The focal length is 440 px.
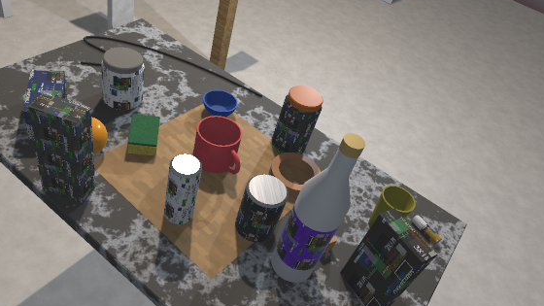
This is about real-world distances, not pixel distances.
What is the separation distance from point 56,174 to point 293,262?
42.5cm

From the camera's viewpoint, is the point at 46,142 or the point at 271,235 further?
the point at 271,235

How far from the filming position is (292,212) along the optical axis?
682mm

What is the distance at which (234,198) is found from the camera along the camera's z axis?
0.856 metres

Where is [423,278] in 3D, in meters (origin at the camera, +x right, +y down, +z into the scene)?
(0.279, 0.233, 0.833)

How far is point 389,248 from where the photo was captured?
0.679 meters

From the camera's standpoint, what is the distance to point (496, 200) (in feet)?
7.284

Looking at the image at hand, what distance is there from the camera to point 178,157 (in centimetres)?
71.3

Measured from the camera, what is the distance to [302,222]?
0.659 meters

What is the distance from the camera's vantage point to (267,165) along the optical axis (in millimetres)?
944

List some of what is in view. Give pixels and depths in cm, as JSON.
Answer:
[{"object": "box", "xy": [63, 146], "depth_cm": 67.4}, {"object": "sponge", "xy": [143, 135], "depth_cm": 87.2}, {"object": "can", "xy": [182, 188], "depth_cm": 70.9}]

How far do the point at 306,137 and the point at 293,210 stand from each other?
296 mm

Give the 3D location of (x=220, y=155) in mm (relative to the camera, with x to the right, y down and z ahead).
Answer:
(-103, 6, 858)

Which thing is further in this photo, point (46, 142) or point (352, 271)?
point (352, 271)

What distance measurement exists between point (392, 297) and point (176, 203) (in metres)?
0.384

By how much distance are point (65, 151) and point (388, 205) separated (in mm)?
566

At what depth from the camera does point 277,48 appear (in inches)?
109.14
